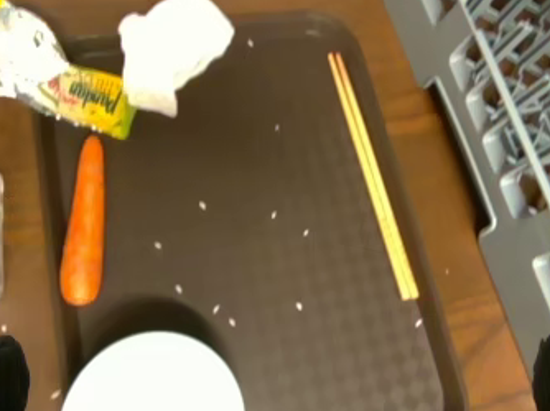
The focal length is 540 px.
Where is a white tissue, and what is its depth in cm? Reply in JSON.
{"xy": [173, 40], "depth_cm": 47.2}
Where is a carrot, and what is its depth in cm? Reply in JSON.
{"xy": [83, 249], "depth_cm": 39.7}
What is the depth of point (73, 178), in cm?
43.7
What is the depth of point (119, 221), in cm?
43.3
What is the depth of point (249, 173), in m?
0.466
